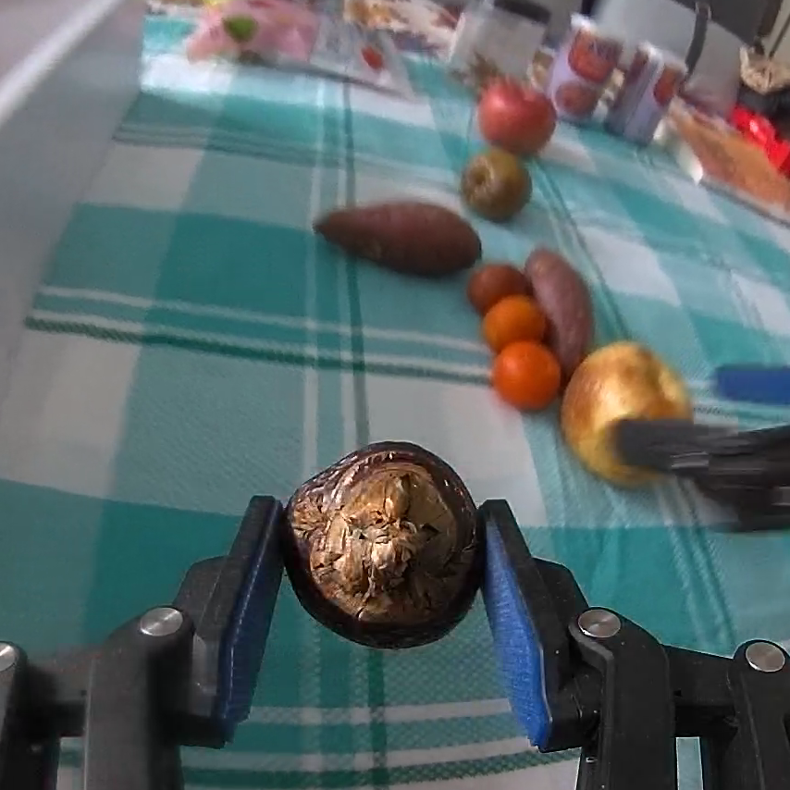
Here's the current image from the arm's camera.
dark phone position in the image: not in the image
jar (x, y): (x=582, y=69)
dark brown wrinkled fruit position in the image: (x=381, y=556)
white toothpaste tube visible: no
